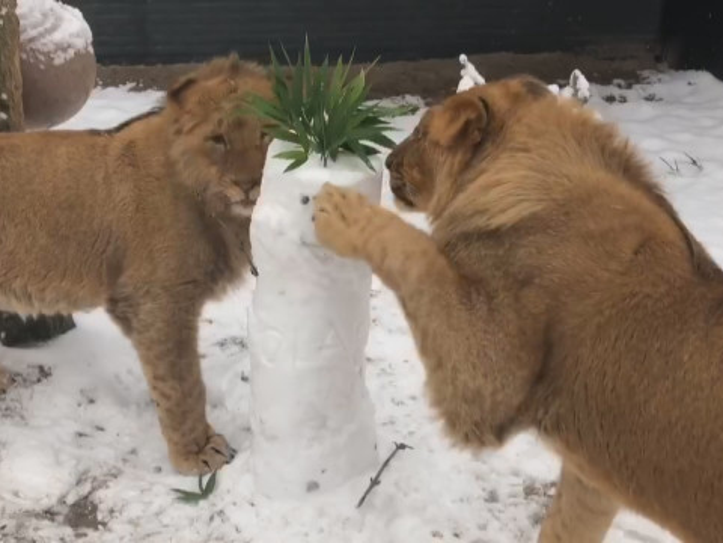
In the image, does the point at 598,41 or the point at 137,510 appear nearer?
the point at 137,510

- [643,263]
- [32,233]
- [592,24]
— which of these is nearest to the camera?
[643,263]

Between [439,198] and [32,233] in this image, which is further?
[32,233]

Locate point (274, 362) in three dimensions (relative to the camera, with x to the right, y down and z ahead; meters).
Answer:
(-0.34, 0.35, 3.41)

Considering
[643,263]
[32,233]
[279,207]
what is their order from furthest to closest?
[32,233] > [279,207] > [643,263]

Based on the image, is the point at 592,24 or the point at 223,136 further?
the point at 592,24

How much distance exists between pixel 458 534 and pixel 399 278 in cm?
132

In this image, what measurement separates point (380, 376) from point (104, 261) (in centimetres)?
156

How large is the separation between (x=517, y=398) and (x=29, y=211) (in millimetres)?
2224

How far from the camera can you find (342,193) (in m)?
2.98

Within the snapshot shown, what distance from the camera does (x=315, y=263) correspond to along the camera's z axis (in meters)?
3.22

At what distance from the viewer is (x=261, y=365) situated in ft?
11.3

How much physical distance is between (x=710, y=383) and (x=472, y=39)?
7.50 m

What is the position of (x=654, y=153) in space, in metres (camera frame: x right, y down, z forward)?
(2.52, -1.02, 7.63)

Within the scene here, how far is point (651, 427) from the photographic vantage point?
2506mm

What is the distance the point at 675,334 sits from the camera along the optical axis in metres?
2.52

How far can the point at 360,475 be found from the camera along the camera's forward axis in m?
3.67

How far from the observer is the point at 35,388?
14.2 ft

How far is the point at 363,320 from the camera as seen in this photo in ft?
11.5

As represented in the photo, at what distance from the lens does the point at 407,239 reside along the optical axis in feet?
9.16

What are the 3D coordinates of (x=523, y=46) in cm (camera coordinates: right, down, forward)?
(175, -243, 954)

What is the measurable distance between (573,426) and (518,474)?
1.31 m

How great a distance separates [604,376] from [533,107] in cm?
93
